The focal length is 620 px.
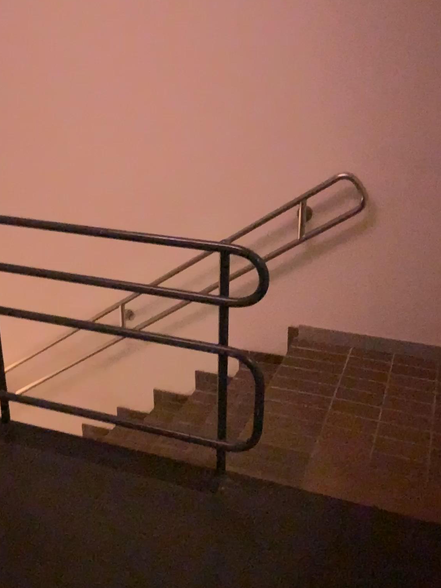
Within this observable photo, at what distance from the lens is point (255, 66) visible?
9.31 ft

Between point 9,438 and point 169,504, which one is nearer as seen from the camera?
point 169,504

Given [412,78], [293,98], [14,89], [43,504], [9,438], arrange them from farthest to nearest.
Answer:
[14,89]
[293,98]
[412,78]
[9,438]
[43,504]

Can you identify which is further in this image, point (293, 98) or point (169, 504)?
point (293, 98)

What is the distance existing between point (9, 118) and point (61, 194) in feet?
1.64

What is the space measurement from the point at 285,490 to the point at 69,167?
6.94 feet

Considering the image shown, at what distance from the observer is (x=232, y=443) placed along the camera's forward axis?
2162 mm

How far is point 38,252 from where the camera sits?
11.6 feet

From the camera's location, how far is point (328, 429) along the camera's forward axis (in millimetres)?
2542

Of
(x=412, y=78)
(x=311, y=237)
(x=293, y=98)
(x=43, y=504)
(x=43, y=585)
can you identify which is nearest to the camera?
(x=43, y=585)

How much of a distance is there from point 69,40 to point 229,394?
2067mm

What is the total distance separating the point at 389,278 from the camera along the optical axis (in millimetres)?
2996

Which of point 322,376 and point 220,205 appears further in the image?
point 220,205

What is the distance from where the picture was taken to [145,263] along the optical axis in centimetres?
353

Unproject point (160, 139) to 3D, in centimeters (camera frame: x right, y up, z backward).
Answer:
(-31, 79, -314)

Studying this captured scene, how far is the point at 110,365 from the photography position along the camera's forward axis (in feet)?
12.6

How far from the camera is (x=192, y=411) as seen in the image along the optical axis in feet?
10.8

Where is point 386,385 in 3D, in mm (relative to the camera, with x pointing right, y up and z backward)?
(760, -419, -2853)

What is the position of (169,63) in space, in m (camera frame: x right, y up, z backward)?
(-0.25, 1.12, -2.98)

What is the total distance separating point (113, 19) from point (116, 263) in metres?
1.30

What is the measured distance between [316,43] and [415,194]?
80cm

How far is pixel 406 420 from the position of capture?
2.60 meters

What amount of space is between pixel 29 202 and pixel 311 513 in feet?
7.93
